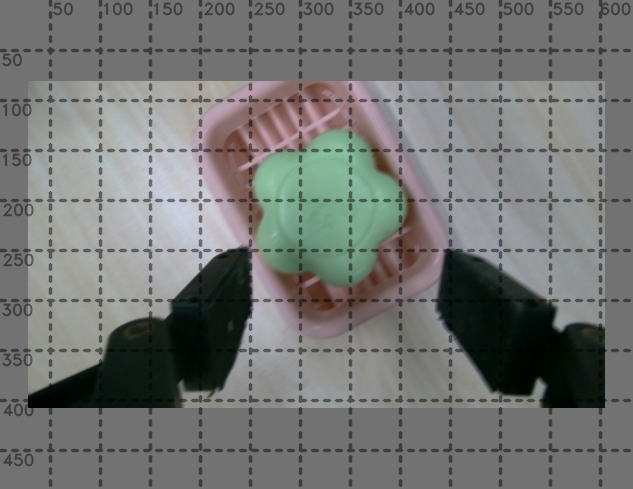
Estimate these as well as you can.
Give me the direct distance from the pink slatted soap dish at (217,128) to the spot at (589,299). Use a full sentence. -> The spot at (589,299) lies at a distance from the pink slatted soap dish at (217,128) of about 8.4 in.
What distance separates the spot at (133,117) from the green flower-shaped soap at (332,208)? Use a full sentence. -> The distance from the spot at (133,117) to the green flower-shaped soap at (332,208) is 5.7 in.
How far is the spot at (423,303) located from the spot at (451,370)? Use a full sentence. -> The distance of the spot at (423,303) from the spot at (451,370) is about 1.6 in.
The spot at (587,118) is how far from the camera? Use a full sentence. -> In this image, the depth of the spot at (587,118) is roughly 6.1 in.
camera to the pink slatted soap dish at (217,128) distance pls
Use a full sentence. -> Seen from the camera, the pink slatted soap dish at (217,128) lies at a depth of 5.5 in.
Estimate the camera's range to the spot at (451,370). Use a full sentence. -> From where the picture was taken, the spot at (451,370) is about 6.6 in away.
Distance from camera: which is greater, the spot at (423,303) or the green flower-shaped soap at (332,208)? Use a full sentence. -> Of the spot at (423,303) and the green flower-shaped soap at (332,208), the camera is farther from the spot at (423,303).
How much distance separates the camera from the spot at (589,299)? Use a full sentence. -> As far as I can tell, the spot at (589,299) is 6.2 in from the camera.
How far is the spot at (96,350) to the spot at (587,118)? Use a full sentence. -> Measured point to point, the spot at (96,350) and the spot at (587,118) are 12.2 in apart.
